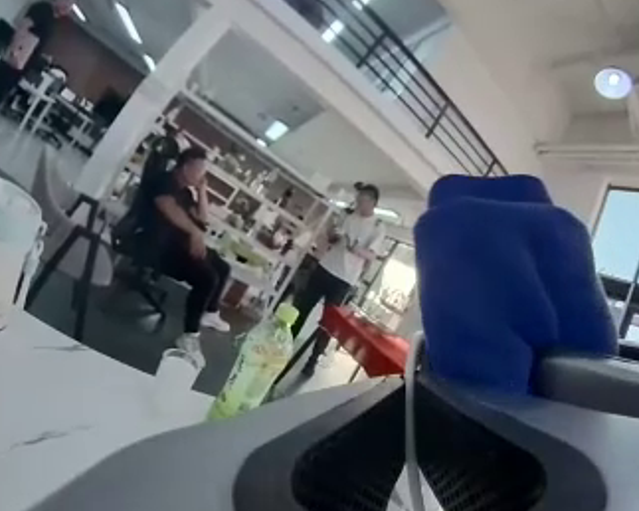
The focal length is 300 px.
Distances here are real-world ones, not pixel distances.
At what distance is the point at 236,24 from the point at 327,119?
149.1cm

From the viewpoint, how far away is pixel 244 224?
3.252 meters

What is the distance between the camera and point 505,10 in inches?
126.74

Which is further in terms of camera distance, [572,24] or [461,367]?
[572,24]

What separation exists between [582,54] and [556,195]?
2.539 m

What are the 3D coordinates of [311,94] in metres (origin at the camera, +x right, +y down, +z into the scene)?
(-0.142, -1.661, 2.903)

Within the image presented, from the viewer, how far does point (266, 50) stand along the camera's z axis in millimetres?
2578

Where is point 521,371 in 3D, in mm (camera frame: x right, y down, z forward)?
(88, 56, 112)

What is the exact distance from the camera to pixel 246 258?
439.9 centimetres

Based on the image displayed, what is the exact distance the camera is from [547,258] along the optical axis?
0.347 feet

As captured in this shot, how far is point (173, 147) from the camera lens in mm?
2013

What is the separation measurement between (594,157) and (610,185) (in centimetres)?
60.9

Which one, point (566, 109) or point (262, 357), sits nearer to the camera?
point (262, 357)

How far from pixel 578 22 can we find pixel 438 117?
2.938 m

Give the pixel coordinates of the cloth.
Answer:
(505, 276)

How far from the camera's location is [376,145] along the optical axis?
10.446ft

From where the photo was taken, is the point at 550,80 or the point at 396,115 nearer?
the point at 396,115

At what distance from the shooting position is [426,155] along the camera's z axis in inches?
129.67
